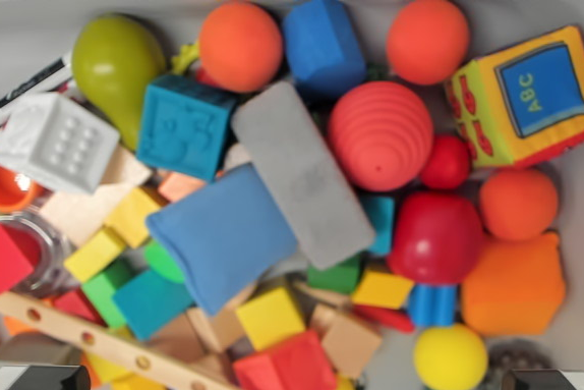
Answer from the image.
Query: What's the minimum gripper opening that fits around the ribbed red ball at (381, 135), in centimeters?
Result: Roughly 6.8 centimeters.
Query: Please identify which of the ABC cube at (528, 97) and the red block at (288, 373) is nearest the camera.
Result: The ABC cube.
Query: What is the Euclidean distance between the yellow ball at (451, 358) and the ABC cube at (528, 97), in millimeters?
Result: Roughly 200 millimeters.
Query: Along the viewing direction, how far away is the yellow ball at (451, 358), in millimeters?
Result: Roughly 422 millimeters.
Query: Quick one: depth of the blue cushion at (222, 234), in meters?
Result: Roughly 0.373 meters.
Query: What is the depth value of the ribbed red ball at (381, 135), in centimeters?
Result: Roughly 35.6 centimeters.
